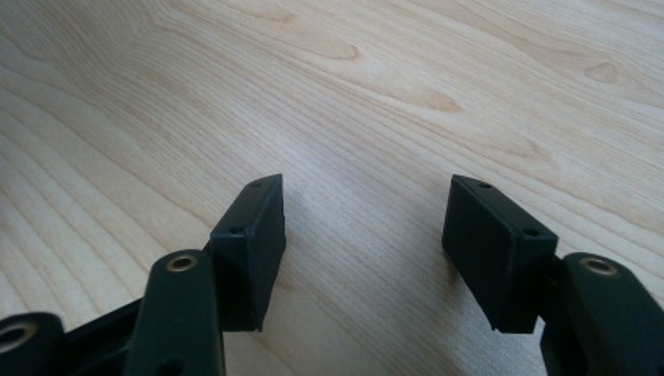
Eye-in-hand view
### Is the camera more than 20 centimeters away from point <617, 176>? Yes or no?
no

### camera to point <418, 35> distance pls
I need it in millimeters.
159 millimeters

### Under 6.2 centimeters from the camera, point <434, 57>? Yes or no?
no

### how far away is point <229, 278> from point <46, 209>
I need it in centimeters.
9.0 centimeters

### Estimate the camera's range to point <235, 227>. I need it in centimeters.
6.9 centimeters

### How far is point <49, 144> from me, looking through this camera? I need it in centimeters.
12.9 centimeters

